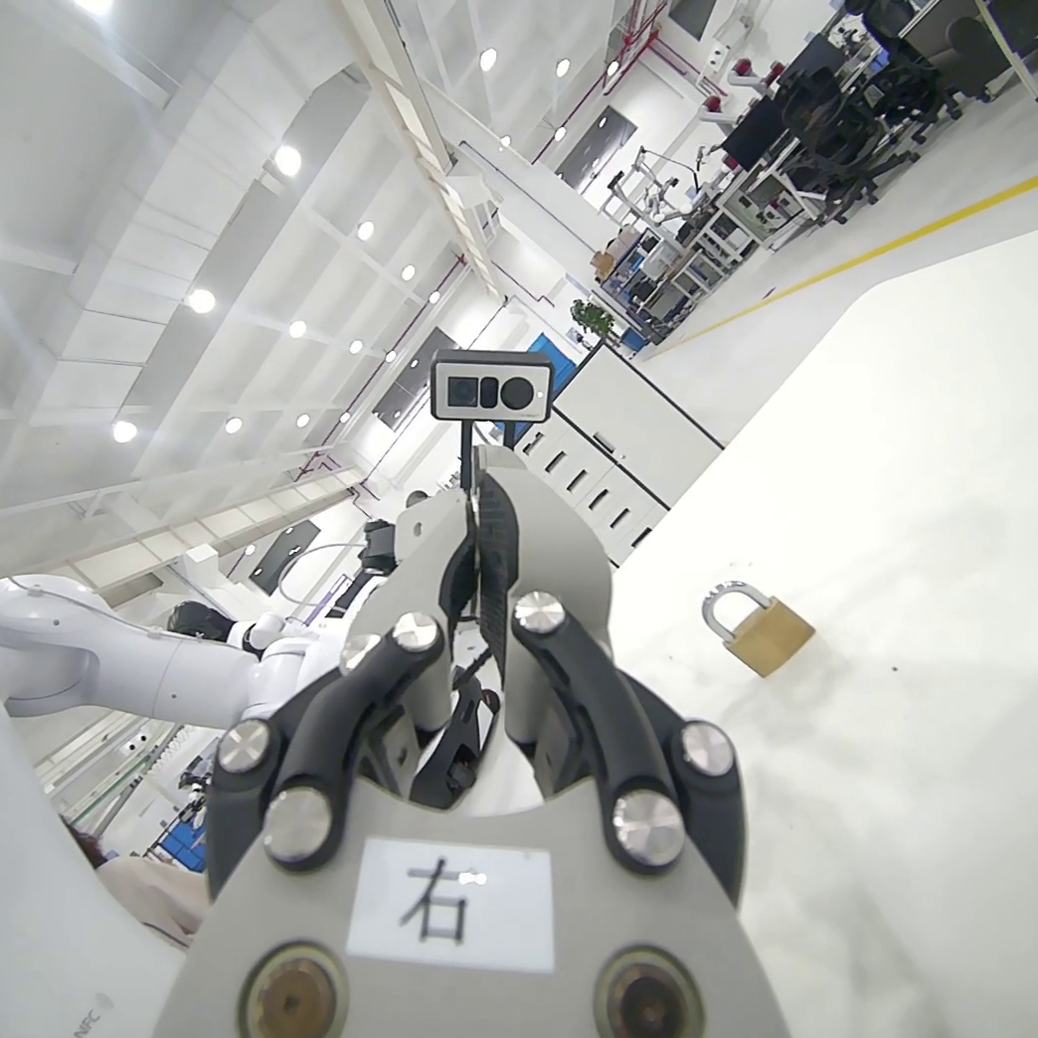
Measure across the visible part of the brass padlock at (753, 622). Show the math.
Real size ≈ 4.2 cm
Edge pixels: (731, 651), (773, 598)
Size in the image = sqrt((773 - 731)^2 + (651 - 598)^2) = 68 px
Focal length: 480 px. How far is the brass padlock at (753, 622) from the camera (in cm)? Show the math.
Depth = focal length * real size / size in the image = 480 * 4.2 / 68 = 29.6 cm
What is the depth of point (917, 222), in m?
2.275
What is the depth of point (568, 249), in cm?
523.1
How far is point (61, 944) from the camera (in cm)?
27.2
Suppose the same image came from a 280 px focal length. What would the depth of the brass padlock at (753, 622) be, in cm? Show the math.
Depth = focal length * real size / size in the image = 280 * 4.2 / 68 = 17.3 cm
